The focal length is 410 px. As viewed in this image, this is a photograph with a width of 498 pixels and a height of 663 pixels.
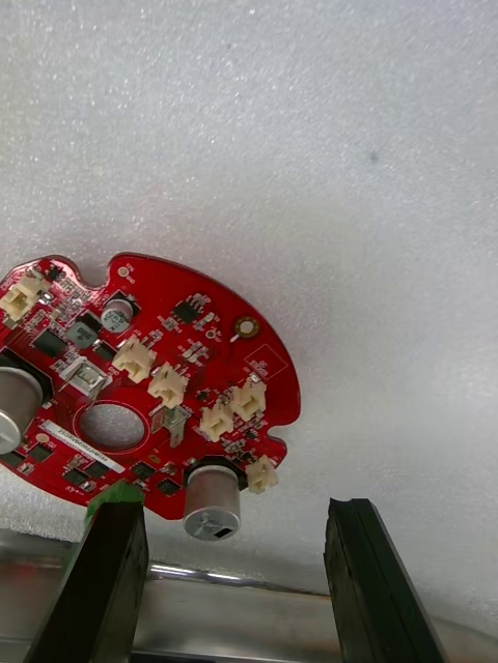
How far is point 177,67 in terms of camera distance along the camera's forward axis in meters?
0.09

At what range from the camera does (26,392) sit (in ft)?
0.32

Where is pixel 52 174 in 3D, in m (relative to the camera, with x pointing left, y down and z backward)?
(0.043, -0.034, -0.093)

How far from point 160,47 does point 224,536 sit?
0.13m

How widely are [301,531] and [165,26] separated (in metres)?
0.16

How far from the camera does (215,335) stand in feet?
0.33

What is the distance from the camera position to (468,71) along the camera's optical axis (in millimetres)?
99

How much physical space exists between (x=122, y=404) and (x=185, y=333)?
0.095 feet

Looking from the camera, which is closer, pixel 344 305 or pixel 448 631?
pixel 344 305

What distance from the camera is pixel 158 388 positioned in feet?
0.33

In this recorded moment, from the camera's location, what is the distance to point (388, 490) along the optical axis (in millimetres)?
151

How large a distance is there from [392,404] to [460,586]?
111 millimetres

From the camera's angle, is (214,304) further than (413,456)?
No

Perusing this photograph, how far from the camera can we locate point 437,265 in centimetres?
11.8

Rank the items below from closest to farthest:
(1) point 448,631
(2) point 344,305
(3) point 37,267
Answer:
(3) point 37,267 → (2) point 344,305 → (1) point 448,631

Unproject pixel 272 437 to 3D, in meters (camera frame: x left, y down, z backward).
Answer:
(-0.010, 0.035, -0.122)

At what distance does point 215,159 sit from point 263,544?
5.37 inches

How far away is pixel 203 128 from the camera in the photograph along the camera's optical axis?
9.5 cm

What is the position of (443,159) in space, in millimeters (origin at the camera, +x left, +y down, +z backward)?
(-54, -43, -106)

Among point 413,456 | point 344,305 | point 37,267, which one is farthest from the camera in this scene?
point 413,456

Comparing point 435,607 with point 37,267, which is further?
point 435,607

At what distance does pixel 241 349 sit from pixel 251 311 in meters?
0.01

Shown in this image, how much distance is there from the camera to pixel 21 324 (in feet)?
0.31
